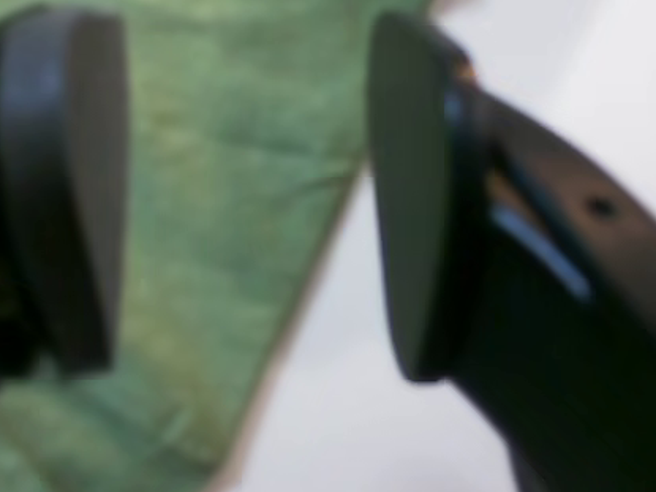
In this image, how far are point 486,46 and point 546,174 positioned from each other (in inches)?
6.26

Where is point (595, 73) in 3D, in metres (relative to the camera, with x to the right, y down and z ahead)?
(0.073, -0.048, 0.243)

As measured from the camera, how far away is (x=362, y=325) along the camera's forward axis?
21.9 cm

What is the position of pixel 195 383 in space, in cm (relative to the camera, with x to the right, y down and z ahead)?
(-3.2, 3.1, 20.5)

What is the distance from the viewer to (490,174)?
9.0 cm

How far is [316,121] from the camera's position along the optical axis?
22.1 centimetres

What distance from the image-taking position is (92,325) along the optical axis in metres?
0.10

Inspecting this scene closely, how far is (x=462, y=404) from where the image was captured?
0.734 ft

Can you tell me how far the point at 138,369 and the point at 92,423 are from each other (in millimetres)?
15

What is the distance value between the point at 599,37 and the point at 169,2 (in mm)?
120

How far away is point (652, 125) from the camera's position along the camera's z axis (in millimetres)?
245

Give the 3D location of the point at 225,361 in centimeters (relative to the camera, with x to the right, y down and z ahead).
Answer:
(-2.5, 2.7, 20.8)

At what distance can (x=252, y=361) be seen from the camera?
0.21 metres

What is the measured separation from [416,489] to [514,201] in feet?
0.48

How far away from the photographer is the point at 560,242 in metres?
0.08

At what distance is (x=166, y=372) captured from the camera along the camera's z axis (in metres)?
0.20
